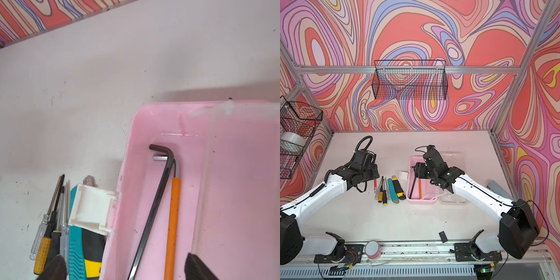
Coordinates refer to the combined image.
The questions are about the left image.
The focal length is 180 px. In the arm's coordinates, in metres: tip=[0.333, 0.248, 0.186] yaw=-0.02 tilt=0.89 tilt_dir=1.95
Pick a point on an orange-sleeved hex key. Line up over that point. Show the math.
Orange-sleeved hex key: pixel (171, 239)
Going straight down, the gripper lands at: (175, 242)
Error right in the picture ≈ -0.005 m
Error up in the picture ≈ 0.004 m
Picture right, in the arm's axes = (cos(yaw), sin(yaw)) = (cos(-0.02), sin(-0.02)) = (1.000, -0.020)
Picture up, in the arm's axes = (-sin(yaw), cos(yaw)) = (0.020, 1.000)
Move = error right * picture right + error up * picture up = -0.005 * (1.000, -0.020) + 0.004 * (0.020, 1.000) = (-0.005, 0.004) m
New position = tip + move = (0.333, 0.248) + (-0.005, 0.004) = (0.328, 0.252) m
Length of the move = sqrt((-0.005)^2 + 0.004^2) = 0.006 m
Lined up before the move (within 0.02 m)? 0.006 < 0.02, so yes
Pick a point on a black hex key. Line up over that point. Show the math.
Black hex key: pixel (151, 214)
Going straight down, the gripper lands at: (175, 242)
Error right in the picture ≈ -0.029 m
Error up in the picture ≈ 0.034 m
Picture right, in the arm's axes = (cos(yaw), sin(yaw)) = (cos(-0.02), sin(-0.02)) = (1.000, -0.020)
Picture up, in the arm's axes = (-sin(yaw), cos(yaw)) = (0.020, 1.000)
Move = error right * picture right + error up * picture up = -0.029 * (1.000, -0.020) + 0.034 * (0.020, 1.000) = (-0.028, 0.035) m
New position = tip + move = (0.333, 0.248) + (-0.028, 0.035) = (0.305, 0.283) m
Length of the move = sqrt((-0.028)^2 + 0.035^2) = 0.045 m
Lined up before the move (within 0.02 m)? 0.045 >= 0.02, so no
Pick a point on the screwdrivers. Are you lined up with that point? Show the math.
Screwdrivers: pixel (44, 247)
Going straight down, the gripper lands at: (175, 242)
Error right in the picture ≈ -0.218 m
Error up in the picture ≈ -0.010 m
Picture right, in the arm's axes = (cos(yaw), sin(yaw)) = (cos(-0.02), sin(-0.02)) = (1.000, -0.020)
Picture up, in the arm's axes = (-sin(yaw), cos(yaw)) = (0.020, 1.000)
Move = error right * picture right + error up * picture up = -0.218 * (1.000, -0.020) + (-0.010) * (0.020, 1.000) = (-0.218, -0.006) m
New position = tip + move = (0.333, 0.248) + (-0.218, -0.006) = (0.115, 0.242) m
Length of the move = sqrt((-0.218)^2 + (-0.006)^2) = 0.218 m
Lined up (within 0.02 m)? 0.218 >= 0.02, so no
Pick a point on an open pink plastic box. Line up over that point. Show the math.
Open pink plastic box: pixel (135, 126)
Going straight down, the gripper lands at: (175, 242)
Error right in the picture ≈ -0.026 m
Error up in the picture ≈ 0.133 m
Picture right, in the arm's axes = (cos(yaw), sin(yaw)) = (cos(-0.02), sin(-0.02)) = (1.000, -0.020)
Picture up, in the arm's axes = (-sin(yaw), cos(yaw)) = (0.020, 1.000)
Move = error right * picture right + error up * picture up = -0.026 * (1.000, -0.020) + 0.133 * (0.020, 1.000) = (-0.023, 0.134) m
New position = tip + move = (0.333, 0.248) + (-0.023, 0.134) = (0.310, 0.382) m
Length of the move = sqrt((-0.023)^2 + 0.134^2) = 0.136 m
Lined up before the move (within 0.02 m)? 0.136 >= 0.02, so no
